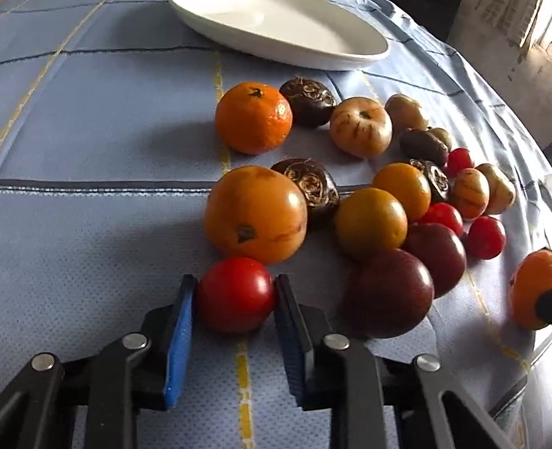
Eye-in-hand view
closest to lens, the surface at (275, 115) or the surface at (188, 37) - the surface at (275, 115)
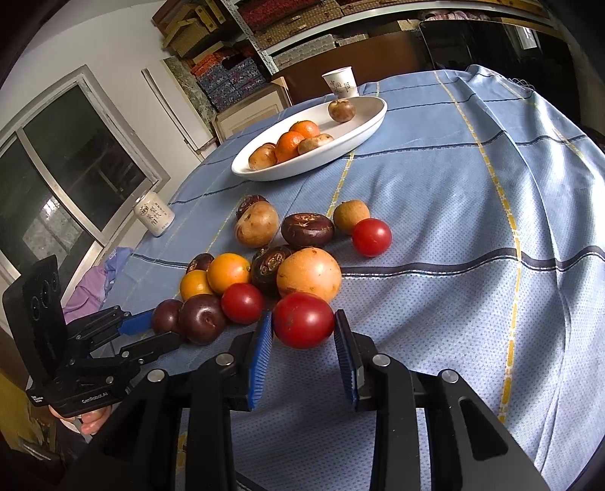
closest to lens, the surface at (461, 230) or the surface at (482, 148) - the surface at (461, 230)
